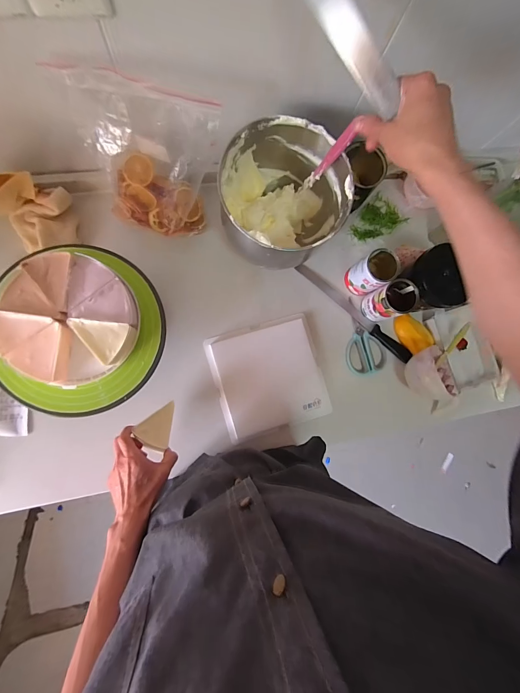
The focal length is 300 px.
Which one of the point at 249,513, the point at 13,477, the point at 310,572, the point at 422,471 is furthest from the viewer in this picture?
the point at 422,471

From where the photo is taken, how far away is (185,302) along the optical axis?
27.64 inches

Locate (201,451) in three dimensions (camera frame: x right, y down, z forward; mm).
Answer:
(-128, 228, 659)

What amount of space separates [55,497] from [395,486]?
81.3 centimetres

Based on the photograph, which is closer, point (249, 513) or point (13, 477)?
point (249, 513)

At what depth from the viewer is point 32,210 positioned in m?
0.604

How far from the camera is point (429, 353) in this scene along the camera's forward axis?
0.640m

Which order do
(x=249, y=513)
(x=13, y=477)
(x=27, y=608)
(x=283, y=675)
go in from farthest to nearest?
1. (x=27, y=608)
2. (x=13, y=477)
3. (x=249, y=513)
4. (x=283, y=675)

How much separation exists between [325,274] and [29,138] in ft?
2.081

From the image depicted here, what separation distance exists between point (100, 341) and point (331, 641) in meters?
0.450

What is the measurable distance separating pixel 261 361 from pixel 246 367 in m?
0.035

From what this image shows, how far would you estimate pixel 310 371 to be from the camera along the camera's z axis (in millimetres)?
687

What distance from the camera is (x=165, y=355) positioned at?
69.0 centimetres

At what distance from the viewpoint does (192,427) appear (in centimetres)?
67.0

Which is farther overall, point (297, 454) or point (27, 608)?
point (27, 608)

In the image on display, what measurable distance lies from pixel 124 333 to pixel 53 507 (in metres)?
1.314

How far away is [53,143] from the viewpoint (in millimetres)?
565

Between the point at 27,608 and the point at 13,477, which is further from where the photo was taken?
the point at 27,608

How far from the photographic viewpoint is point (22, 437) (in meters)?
0.607

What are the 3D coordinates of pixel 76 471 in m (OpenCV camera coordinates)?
(-0.365, 0.250, 0.604)

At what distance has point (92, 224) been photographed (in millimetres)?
647

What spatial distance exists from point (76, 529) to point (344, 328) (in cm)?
147.2

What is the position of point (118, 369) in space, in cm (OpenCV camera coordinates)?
(-24.4, 4.0, 52.1)
